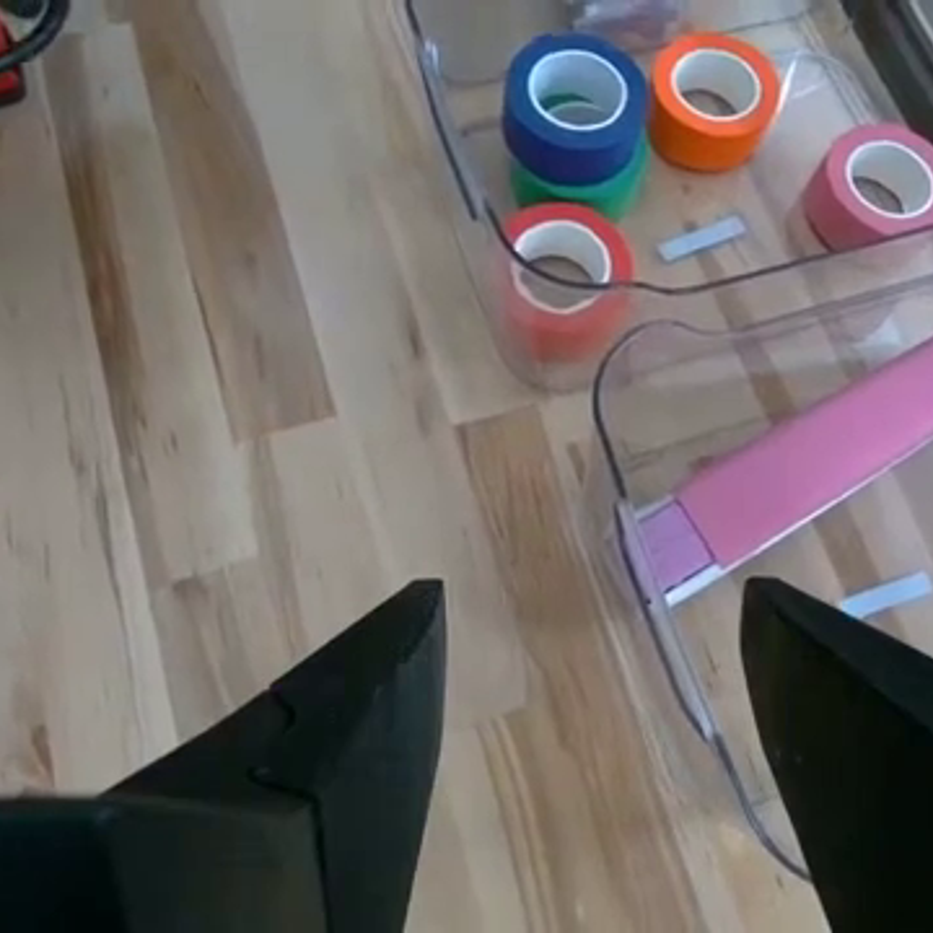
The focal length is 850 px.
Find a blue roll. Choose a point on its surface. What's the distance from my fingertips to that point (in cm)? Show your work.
Where the fingertips would meet: pixel (603, 612), depth ≈ 10.9 cm
Blue roll: pixel (571, 66), depth ≈ 36.1 cm
Ahead = object depth - fingertip depth = 36.1 - 10.9 = 25.2 cm
Right of the fingertips ≈ 1.1 cm
Down from the fingertips ≈ -19.1 cm
Total distance = √(ahead² + right² + down²) = √(25.2² + 1.1² + (-19.1)²) = 31.6 cm
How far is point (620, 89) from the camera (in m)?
0.357
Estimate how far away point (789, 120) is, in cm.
42.6
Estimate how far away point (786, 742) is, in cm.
9.3
